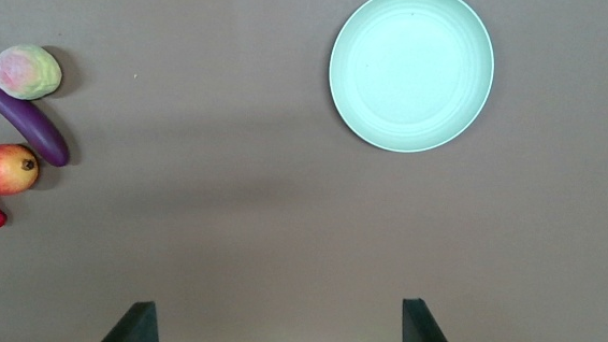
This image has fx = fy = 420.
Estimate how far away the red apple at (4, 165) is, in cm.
60.9
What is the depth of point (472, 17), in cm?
56.0
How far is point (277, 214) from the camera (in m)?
0.66
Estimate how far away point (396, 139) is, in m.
0.61
